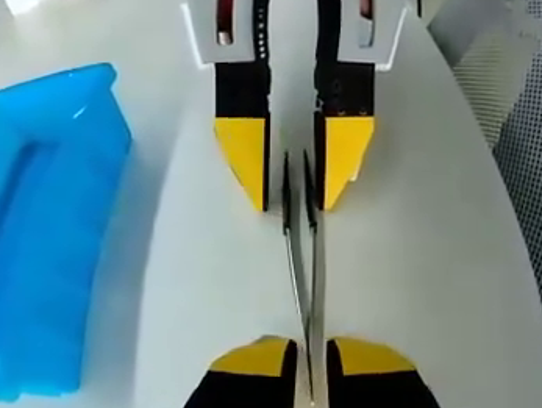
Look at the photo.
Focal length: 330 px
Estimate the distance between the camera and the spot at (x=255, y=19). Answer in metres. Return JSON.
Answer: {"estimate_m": 0.109}
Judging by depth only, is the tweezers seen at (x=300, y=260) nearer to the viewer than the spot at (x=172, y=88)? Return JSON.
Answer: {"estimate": true}
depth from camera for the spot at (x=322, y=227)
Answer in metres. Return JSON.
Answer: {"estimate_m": 0.153}
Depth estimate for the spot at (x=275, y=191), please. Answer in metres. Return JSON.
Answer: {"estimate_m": 0.166}
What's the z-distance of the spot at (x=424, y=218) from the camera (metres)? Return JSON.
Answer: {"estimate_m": 0.151}
